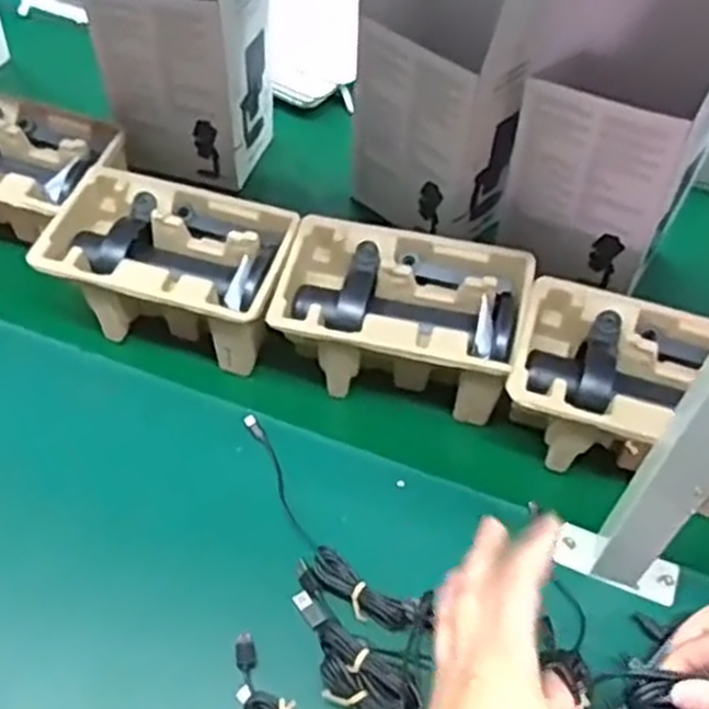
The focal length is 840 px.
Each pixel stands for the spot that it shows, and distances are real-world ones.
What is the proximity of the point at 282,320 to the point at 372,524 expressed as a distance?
0.640ft

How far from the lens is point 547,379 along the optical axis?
0.738 metres

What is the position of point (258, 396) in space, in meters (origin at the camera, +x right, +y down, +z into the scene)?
(-0.095, 0.042, 0.825)

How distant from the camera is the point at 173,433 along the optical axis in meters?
0.804

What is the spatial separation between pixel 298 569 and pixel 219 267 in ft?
0.982

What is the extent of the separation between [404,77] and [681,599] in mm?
538

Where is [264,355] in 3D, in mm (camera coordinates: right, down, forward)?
(-90, 2, 835)

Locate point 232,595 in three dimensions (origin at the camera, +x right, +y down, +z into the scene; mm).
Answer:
(-101, 201, 689)

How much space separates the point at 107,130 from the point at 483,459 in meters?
0.528

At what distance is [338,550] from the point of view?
0.704 m

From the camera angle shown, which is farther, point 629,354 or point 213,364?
point 213,364

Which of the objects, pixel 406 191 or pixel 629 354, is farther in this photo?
pixel 406 191

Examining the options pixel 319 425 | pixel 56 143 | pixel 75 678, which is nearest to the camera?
pixel 75 678

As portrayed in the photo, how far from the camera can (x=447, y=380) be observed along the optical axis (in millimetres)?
823

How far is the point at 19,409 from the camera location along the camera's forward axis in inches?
32.00

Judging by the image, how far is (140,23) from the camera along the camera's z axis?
84.6 centimetres

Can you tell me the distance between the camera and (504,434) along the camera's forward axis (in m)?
0.805

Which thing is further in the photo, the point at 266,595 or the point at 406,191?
the point at 406,191

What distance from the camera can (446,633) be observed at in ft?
1.517

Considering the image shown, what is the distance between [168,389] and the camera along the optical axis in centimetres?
82.3

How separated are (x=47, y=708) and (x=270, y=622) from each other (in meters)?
0.181

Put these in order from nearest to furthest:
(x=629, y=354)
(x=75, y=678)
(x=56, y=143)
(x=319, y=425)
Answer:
(x=75, y=678) < (x=629, y=354) < (x=319, y=425) < (x=56, y=143)

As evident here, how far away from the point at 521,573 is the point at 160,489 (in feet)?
1.376
